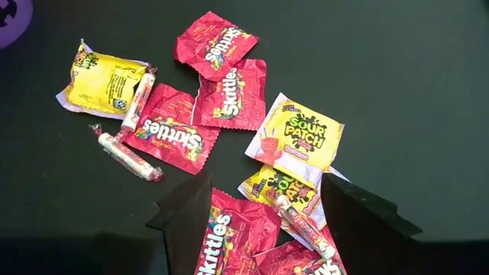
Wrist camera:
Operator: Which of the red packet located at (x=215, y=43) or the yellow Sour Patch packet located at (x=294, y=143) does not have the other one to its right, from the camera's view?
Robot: the yellow Sour Patch packet
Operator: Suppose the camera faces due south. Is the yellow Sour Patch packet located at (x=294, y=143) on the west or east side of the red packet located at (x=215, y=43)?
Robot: west
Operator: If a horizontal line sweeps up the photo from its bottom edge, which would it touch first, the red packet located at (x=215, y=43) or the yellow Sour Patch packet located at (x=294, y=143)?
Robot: the yellow Sour Patch packet
